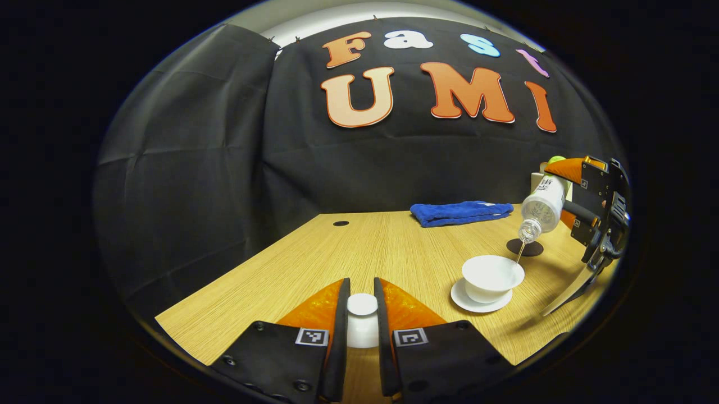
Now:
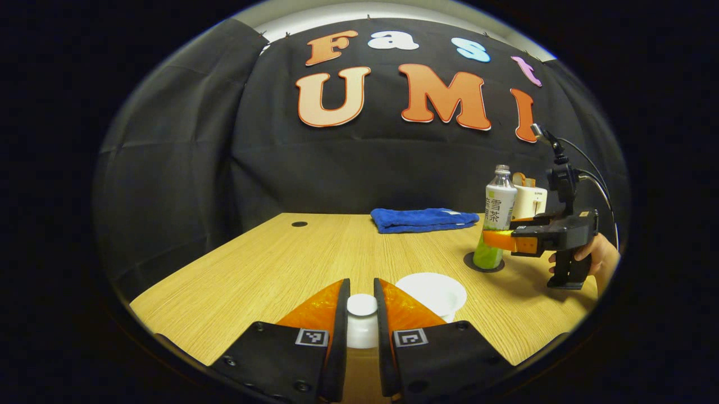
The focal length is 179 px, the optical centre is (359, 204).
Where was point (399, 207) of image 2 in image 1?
[437, 202]
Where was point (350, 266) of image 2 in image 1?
[404, 259]
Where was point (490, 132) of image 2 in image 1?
[514, 124]
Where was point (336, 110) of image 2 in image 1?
[366, 110]
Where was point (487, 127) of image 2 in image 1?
[511, 119]
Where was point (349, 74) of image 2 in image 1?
[373, 74]
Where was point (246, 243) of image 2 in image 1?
[291, 244]
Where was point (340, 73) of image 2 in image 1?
[364, 74]
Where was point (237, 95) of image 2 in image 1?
[261, 100]
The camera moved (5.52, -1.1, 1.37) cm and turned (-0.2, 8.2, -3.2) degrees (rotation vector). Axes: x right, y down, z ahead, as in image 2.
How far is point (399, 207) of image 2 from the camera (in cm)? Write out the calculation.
Match in image 1: (437, 202)
Lens distortion: small
With the camera's turn undone = (437, 202) rotated by (0.2, -8.2, 3.2) degrees = (408, 205)
Parallax in x = 408 - 399 = 9 px, too small to triangulate
Estimated depth ≈ 69.3 cm
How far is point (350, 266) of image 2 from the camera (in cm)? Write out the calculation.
Match in image 1: (404, 259)
Lens distortion: too large to triangulate
Estimated depth ≈ 34.6 cm
